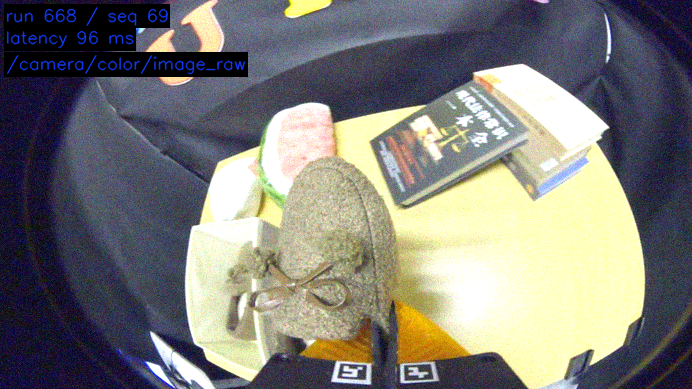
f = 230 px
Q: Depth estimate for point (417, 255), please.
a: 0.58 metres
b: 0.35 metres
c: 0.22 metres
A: b
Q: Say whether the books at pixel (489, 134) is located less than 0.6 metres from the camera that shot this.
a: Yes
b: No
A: a
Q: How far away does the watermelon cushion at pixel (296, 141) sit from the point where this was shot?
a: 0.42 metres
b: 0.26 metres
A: a
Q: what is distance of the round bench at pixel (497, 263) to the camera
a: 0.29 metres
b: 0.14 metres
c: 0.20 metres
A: a
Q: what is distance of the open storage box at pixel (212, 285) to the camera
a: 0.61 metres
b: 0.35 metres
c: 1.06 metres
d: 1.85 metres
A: b
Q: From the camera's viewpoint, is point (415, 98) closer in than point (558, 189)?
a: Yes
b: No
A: b
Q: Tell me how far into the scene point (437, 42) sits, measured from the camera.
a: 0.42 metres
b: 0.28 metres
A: a
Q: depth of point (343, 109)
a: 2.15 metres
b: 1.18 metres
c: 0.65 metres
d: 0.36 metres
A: c
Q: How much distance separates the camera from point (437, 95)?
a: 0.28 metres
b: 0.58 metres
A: b
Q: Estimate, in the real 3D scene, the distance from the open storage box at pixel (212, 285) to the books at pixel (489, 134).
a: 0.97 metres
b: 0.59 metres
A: b
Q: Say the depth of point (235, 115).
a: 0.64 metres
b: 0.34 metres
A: a
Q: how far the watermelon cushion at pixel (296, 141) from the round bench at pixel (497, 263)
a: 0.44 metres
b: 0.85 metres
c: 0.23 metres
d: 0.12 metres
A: a
